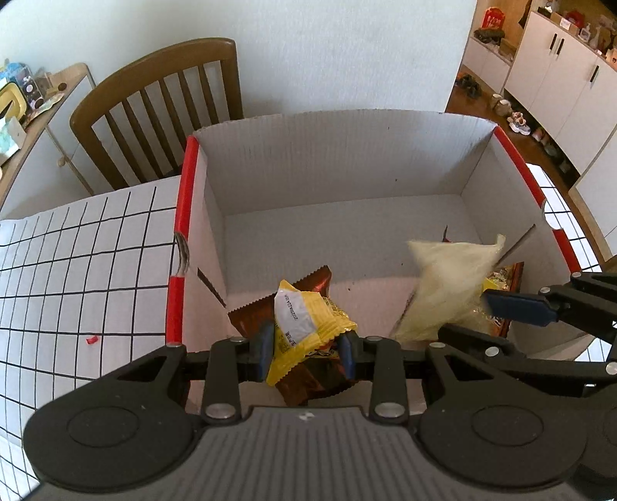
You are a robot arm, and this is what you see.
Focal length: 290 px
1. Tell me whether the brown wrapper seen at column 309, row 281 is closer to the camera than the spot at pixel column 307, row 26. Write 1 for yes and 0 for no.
1
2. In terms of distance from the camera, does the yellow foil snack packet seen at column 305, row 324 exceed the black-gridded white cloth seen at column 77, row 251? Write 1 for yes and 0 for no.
0
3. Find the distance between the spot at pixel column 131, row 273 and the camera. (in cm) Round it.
About 26 centimetres.
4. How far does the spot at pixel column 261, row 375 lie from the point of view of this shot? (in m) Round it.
About 0.10 metres.
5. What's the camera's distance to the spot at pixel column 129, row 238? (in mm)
About 280 millimetres.
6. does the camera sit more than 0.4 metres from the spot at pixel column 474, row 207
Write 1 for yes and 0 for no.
0
